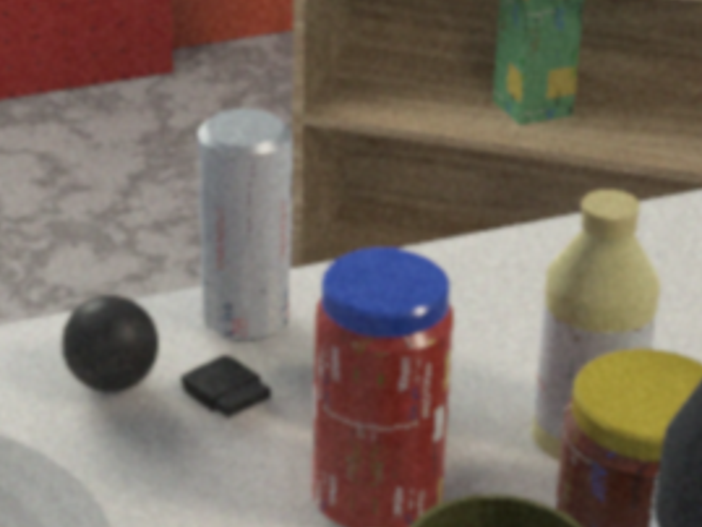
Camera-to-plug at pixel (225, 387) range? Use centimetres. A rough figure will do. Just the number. 115
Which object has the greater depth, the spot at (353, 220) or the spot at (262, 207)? spot at (353, 220)
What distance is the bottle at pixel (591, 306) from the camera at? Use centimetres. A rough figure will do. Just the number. 106
